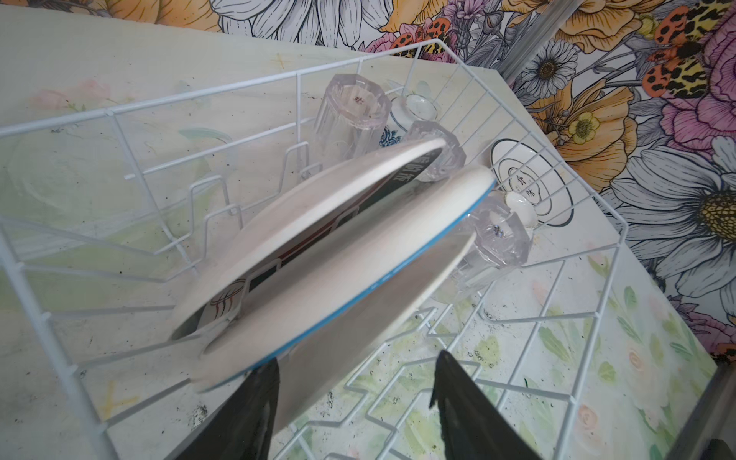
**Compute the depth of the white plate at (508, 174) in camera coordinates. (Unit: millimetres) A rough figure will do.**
476

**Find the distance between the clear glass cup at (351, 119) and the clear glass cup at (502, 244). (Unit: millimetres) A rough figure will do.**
171

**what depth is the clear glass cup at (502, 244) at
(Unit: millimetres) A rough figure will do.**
227

